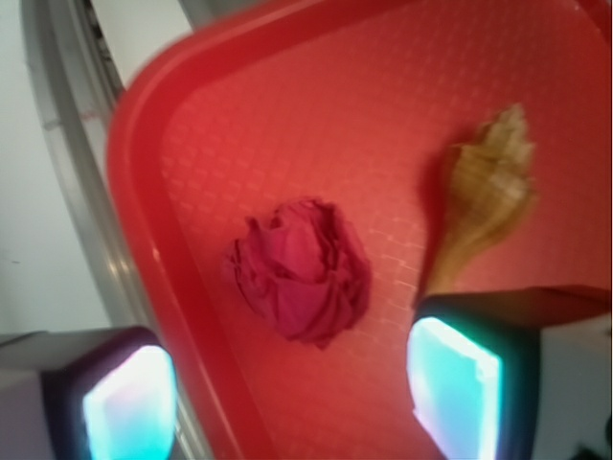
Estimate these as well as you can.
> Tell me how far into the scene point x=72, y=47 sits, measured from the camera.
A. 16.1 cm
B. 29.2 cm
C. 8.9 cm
A
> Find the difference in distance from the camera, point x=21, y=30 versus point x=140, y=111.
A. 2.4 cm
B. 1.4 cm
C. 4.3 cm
A
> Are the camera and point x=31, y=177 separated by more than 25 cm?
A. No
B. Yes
A
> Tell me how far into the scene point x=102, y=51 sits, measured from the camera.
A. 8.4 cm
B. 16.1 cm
B
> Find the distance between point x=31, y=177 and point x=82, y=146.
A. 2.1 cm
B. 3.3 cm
B
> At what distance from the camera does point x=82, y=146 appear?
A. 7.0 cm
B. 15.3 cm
B
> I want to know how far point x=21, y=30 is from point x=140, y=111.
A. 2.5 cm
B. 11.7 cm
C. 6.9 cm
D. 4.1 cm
B
